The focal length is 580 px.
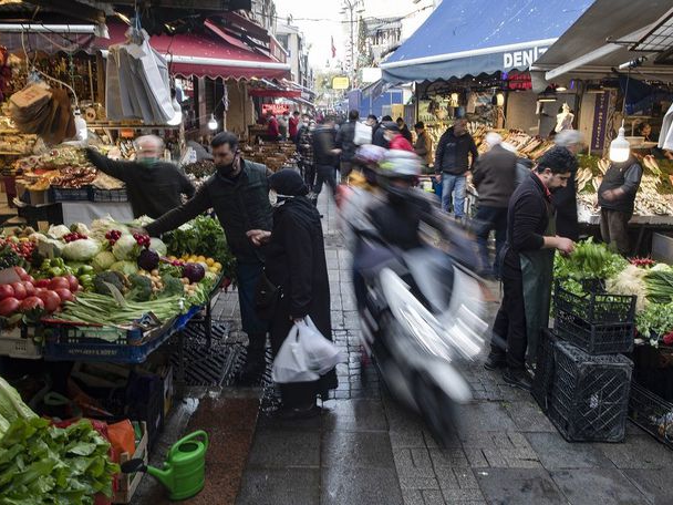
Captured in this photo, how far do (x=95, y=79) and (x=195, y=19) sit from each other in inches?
245

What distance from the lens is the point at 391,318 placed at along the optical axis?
4.17 meters

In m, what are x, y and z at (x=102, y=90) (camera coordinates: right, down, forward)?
(-4.62, -3.20, 11.57)

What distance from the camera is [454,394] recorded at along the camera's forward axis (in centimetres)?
385

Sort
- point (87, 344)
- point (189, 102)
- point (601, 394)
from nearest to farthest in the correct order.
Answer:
1. point (87, 344)
2. point (601, 394)
3. point (189, 102)

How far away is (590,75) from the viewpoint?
7.83 m

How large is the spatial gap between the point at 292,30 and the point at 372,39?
12.5 metres

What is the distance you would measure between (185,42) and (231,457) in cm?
823

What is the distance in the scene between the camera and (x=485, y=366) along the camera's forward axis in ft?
19.6

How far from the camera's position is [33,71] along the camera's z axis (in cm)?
582

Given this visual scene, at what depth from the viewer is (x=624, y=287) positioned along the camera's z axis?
5.15 m

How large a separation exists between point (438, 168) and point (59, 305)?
9.21m

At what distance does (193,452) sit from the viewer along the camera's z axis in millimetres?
3774

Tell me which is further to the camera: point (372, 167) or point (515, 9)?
point (515, 9)

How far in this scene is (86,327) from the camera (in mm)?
3744

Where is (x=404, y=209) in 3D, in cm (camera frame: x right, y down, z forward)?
(55, -35, 475)

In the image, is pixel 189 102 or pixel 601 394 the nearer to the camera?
pixel 601 394

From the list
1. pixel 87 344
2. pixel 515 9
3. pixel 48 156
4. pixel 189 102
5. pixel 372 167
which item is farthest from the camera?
pixel 189 102

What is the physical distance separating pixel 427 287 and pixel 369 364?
1.90m

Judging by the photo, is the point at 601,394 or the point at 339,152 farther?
the point at 339,152

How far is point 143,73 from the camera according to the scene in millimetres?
5085

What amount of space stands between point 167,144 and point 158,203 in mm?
5460

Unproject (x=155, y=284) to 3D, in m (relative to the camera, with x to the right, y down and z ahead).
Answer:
(-1.43, 0.25, 4.63)
